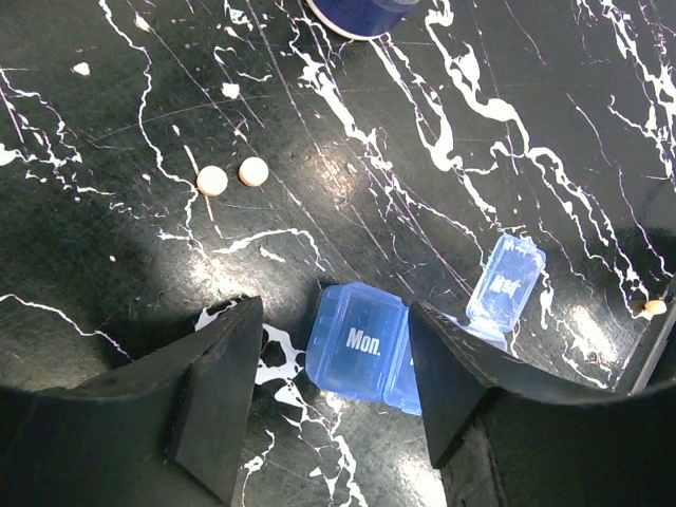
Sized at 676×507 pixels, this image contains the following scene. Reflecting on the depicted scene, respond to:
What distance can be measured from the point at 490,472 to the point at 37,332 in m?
0.13

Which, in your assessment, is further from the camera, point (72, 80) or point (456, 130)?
point (456, 130)

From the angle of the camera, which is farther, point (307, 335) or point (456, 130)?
point (456, 130)

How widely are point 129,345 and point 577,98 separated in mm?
268

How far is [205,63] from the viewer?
0.15 metres

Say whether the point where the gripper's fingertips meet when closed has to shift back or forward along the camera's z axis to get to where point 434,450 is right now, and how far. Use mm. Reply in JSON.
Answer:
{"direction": "back", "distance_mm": 37}

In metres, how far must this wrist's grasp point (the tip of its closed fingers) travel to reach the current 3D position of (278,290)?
0.02

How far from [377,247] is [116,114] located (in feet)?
0.36

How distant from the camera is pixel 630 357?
0.25 m

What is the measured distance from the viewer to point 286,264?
161 millimetres

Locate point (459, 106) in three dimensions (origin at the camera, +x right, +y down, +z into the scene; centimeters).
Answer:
(6.0, -7.5, 20.3)

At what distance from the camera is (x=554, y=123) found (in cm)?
23.3

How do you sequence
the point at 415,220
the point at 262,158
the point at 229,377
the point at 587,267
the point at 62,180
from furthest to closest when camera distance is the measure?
the point at 587,267 → the point at 415,220 → the point at 262,158 → the point at 62,180 → the point at 229,377

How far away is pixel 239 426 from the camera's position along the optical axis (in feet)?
0.38

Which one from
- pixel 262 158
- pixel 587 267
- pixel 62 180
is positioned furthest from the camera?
pixel 587 267

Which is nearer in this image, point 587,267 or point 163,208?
point 163,208

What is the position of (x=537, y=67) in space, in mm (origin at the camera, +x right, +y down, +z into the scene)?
(111, -107, 230)

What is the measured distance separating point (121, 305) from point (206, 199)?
0.05 meters

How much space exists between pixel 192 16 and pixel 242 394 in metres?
0.14

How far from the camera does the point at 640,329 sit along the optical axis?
257 mm

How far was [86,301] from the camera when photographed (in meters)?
0.13

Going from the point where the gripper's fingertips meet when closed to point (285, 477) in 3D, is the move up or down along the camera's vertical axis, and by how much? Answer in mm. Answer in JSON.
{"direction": "down", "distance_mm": 64}

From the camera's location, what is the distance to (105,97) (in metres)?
0.14

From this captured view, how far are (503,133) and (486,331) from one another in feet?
0.35

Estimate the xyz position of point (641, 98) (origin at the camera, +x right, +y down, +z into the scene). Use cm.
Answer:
(20.2, -10.6, 27.3)

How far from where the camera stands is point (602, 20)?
0.26m

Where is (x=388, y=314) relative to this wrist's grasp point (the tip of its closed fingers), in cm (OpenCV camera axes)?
(2.0, 0.2, 0.3)
